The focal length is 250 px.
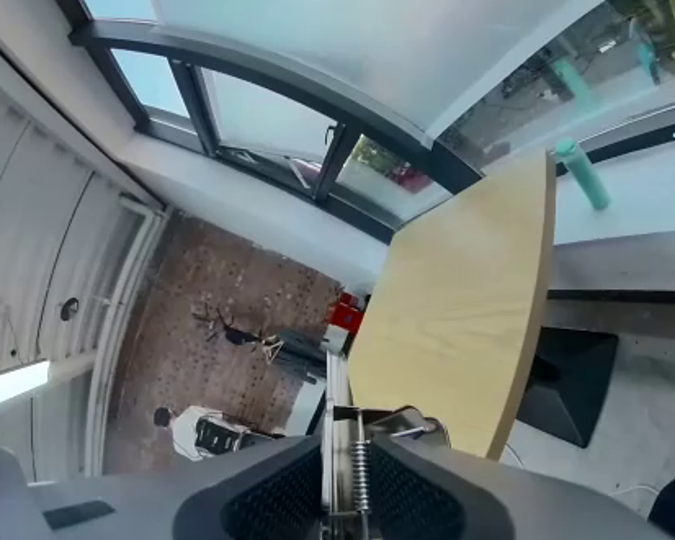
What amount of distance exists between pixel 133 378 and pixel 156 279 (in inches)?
51.31

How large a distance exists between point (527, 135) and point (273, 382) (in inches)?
125.61

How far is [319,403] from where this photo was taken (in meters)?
2.79

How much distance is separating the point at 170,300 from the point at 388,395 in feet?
9.99

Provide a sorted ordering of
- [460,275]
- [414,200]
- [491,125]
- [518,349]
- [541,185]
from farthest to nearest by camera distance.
1. [414,200]
2. [491,125]
3. [460,275]
4. [541,185]
5. [518,349]

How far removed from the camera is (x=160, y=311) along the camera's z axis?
8.644 feet

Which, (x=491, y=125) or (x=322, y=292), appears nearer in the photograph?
(x=491, y=125)

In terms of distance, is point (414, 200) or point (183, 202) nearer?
point (414, 200)

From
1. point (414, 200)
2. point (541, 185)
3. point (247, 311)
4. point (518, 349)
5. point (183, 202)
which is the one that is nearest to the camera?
point (518, 349)

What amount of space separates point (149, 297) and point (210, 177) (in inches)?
72.87

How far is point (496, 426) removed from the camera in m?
0.24

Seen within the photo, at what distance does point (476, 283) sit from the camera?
0.41 m

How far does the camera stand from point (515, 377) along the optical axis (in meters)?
0.26

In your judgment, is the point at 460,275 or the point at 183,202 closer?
the point at 460,275

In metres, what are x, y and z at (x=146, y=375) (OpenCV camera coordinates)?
(-2.415, 1.214, 2.473)

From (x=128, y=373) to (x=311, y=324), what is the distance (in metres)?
2.47

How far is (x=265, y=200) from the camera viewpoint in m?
1.86

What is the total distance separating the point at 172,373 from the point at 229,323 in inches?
38.86

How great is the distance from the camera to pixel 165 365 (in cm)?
255.2

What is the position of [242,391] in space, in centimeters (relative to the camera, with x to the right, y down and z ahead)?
(-119.5, 146.9, 271.3)

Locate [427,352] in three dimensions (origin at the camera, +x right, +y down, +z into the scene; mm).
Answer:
(181, 162, 457)

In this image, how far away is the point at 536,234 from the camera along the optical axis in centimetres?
32.3

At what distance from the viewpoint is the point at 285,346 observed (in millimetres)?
2633
